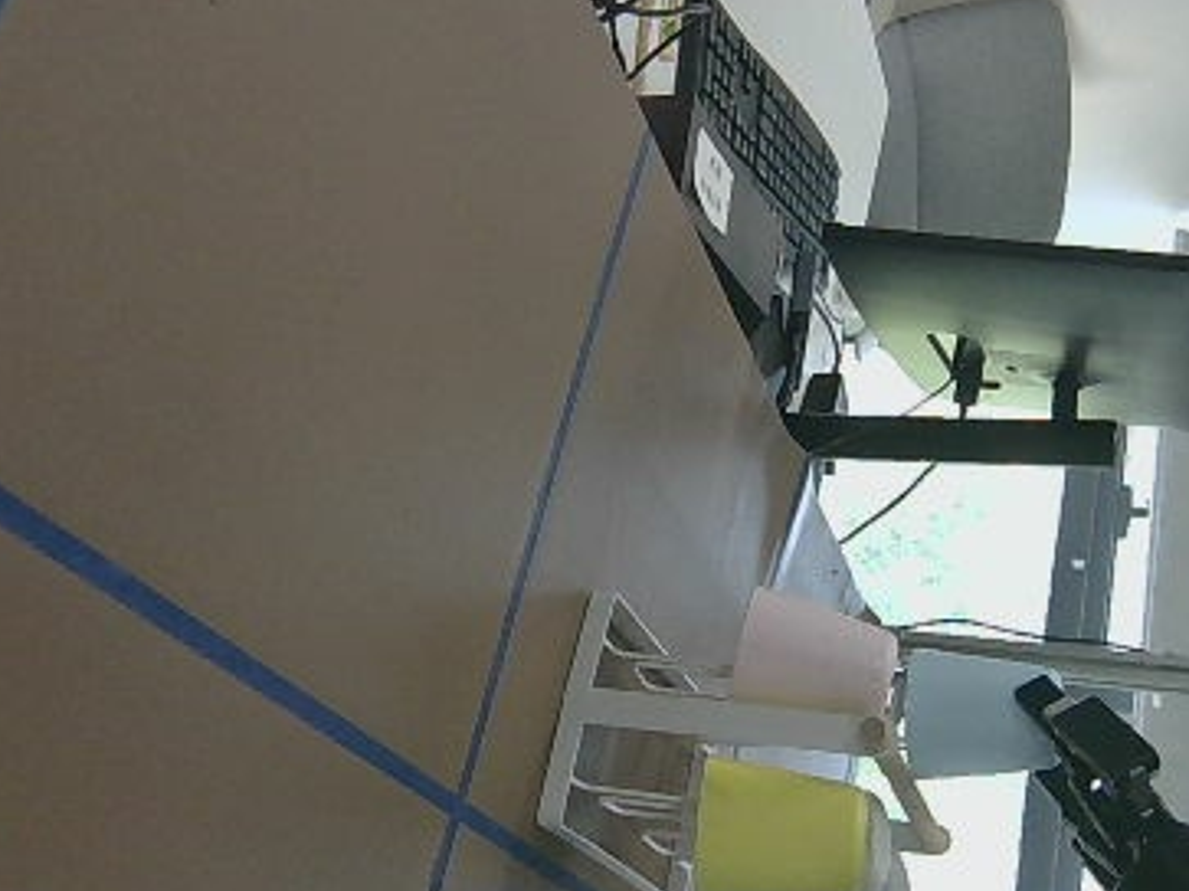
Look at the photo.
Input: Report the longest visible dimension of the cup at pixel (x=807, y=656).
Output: Approx. 0.084 meters
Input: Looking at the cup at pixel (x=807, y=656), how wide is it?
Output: Approx. 0.055 meters
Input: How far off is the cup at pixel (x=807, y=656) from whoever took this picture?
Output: Approx. 0.808 meters
